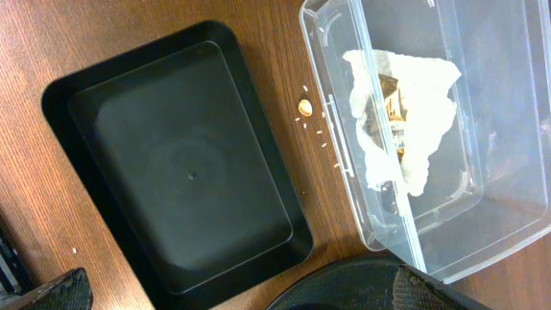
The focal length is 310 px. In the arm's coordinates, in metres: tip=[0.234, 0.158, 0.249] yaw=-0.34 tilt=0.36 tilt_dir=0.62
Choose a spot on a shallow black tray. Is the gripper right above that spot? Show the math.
Shallow black tray: pixel (155, 115)
Spot straight below the gripper: (193, 167)
Error right in the picture ≈ -0.039 m
Error up in the picture ≈ 0.056 m
Picture right, in the arm's axes = (cos(yaw), sin(yaw)) = (cos(-0.34), sin(-0.34)) = (0.943, -0.333)
Picture up, in the arm's axes = (-sin(yaw), cos(yaw)) = (0.333, 0.943)
Move = error right · picture right + error up · picture up = -0.039 · (0.943, -0.333) + 0.056 · (0.333, 0.943) = (-0.018, 0.066) m
Target = tip + move = (0.234, 0.158) + (-0.018, 0.066) = (0.216, 0.224) m
Distance to move = √((-0.018)² + 0.066²) = 0.068 m
Lined up (within 0.02 m)? 0.068 ≥ 0.02, so no
